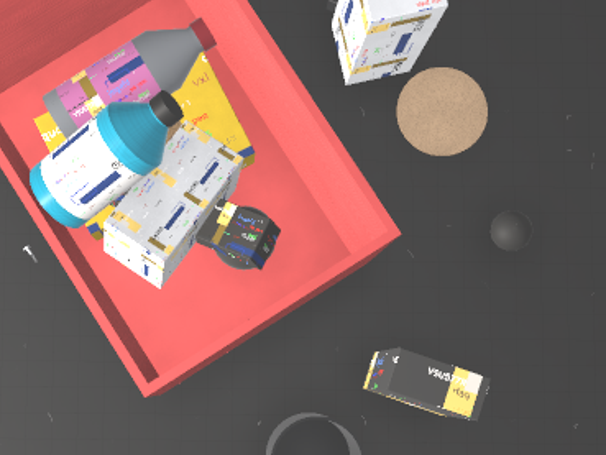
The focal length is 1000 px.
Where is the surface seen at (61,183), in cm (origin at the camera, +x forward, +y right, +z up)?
(87.3, -21.2, 3.9)

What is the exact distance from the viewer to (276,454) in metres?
1.05

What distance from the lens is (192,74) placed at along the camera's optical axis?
1048mm

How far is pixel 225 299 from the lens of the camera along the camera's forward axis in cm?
106.8

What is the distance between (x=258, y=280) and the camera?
1073mm

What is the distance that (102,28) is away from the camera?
3.603ft

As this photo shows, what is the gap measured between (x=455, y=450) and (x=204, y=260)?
0.33 m

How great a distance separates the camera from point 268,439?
1.05 m

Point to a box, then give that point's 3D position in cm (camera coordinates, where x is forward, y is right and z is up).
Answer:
(388,7), at (92.7, 7.6, 19.8)

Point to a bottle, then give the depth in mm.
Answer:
(104,158), 859 mm

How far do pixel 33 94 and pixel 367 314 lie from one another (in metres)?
0.43

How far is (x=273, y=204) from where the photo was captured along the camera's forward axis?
1087 mm

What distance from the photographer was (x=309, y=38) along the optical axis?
1121mm

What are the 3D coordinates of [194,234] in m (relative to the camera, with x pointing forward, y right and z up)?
(0.931, -0.101, -0.006)
